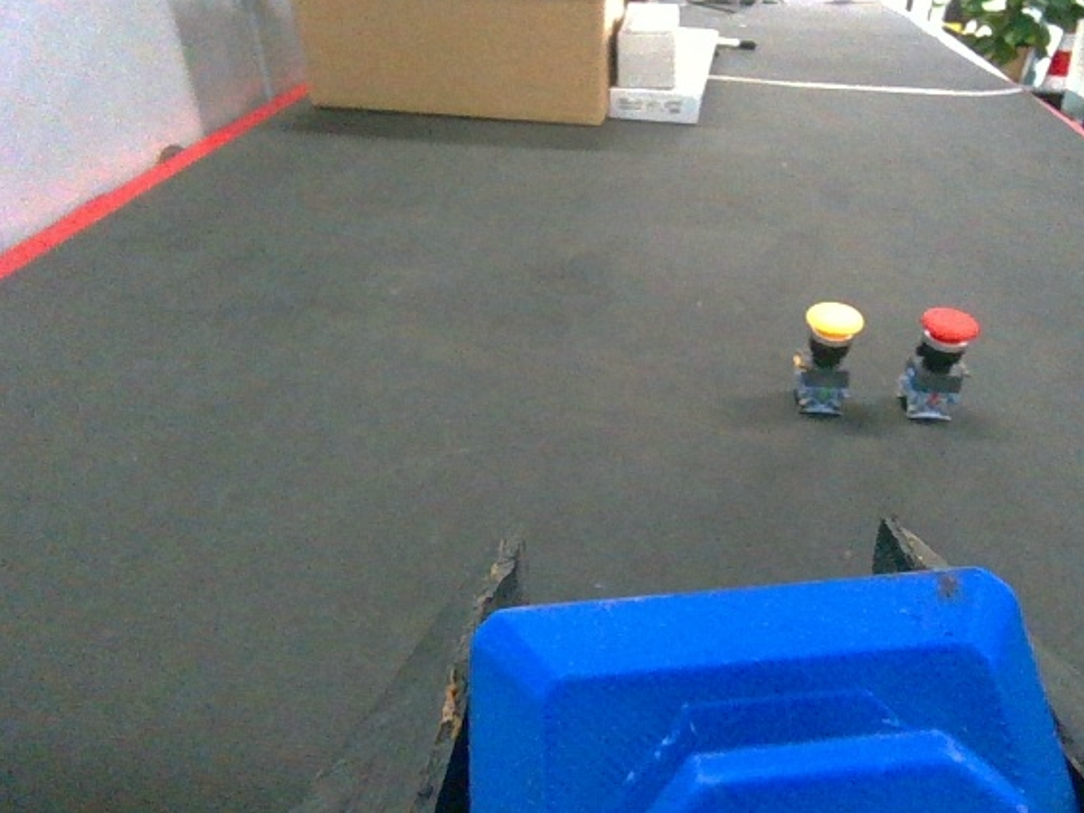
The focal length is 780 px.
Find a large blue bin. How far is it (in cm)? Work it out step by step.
Location: (848, 706)
Endpoints: (470, 702), (1046, 702)
Span in pixels = 1046 - 470 = 576 px
Actual span ≈ 4.8 cm
Depth = focal length × actual span / span in pixels = 780 × 4.8 / 576 = 6.5 cm
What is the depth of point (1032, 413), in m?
0.587
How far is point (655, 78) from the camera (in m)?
1.166
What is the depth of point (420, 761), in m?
0.063
